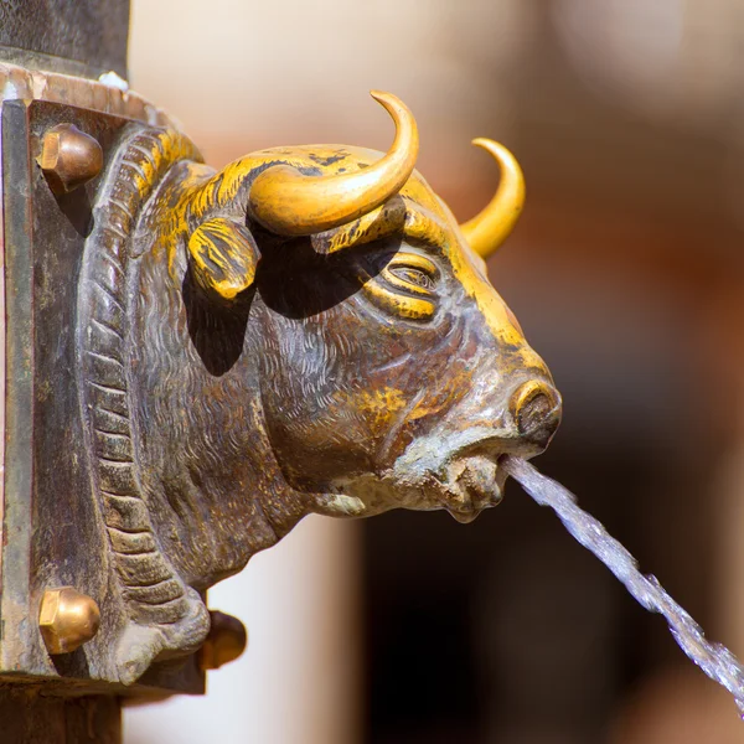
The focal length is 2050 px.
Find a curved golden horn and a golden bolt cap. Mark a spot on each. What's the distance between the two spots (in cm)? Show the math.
Curved golden horn: pixel (339, 191), depth ≈ 72.3 cm
Golden bolt cap: pixel (70, 158), depth ≈ 74.8 cm
Offset in the image plane ≈ 10.0 cm
Depth offset = 74.8 - 72.3 = 2.5 cm
Straight-line distance = √(offset in the image plane² + depth offset²) = √(10.0² + 2.5²) = 10.3 cm
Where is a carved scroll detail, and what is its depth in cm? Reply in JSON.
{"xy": [108, 416], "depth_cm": 76.9}
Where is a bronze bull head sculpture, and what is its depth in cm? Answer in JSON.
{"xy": [287, 361], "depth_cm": 76.2}
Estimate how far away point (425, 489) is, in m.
0.76
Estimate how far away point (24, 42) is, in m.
0.77
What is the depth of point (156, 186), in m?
0.80
